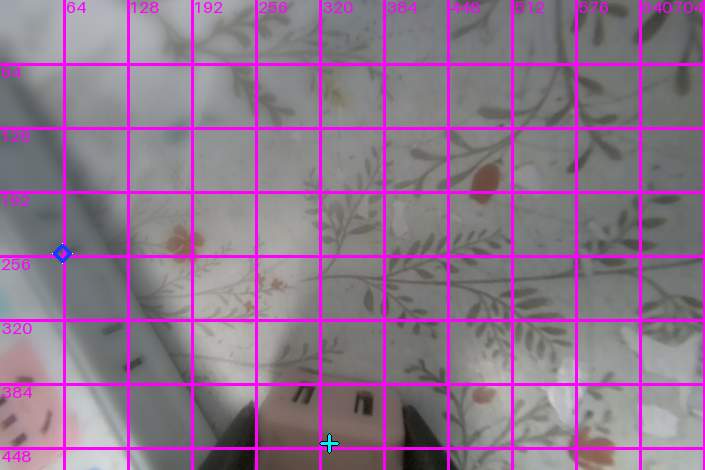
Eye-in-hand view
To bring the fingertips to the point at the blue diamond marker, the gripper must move 8.6 centimetres to the left, 4.5 centimetres up and 2.5 centimetres forward.
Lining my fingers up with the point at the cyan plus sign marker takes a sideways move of 0.1 centimetres to the right.
